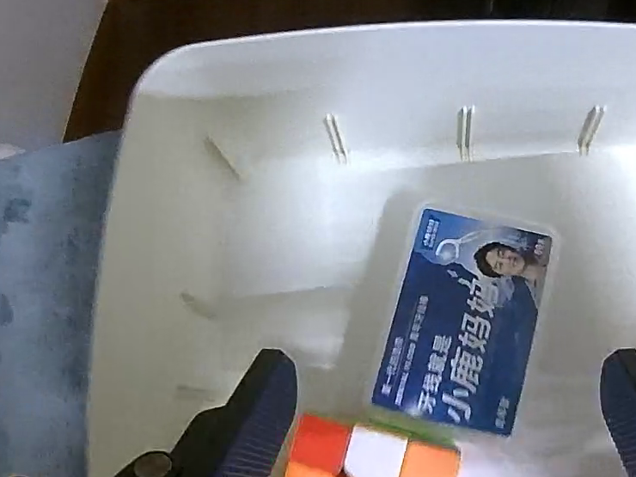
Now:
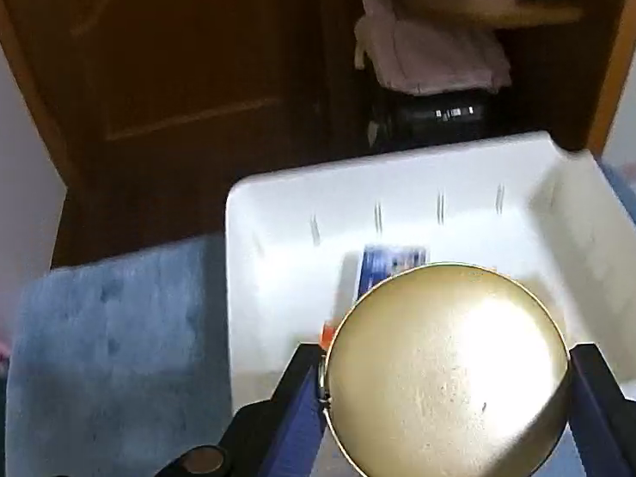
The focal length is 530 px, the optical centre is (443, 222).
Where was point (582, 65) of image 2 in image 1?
out of view
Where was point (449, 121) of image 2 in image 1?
out of view
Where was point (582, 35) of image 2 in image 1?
out of view
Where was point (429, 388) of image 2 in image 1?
out of view
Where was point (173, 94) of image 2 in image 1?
out of view
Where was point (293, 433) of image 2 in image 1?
on the gripper
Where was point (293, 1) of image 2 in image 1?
out of view
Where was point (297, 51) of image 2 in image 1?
out of view
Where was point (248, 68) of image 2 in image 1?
out of view
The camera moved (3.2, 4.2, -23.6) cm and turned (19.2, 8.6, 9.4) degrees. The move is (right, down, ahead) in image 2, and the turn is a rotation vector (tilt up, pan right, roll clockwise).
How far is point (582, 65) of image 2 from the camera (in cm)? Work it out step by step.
Same point in image 1: out of view, so can't triangulate
Estimated depth ≈ 81.6 cm
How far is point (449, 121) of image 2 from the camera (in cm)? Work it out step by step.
Same point in image 1: out of view, so can't triangulate
Estimated depth ≈ 104.8 cm
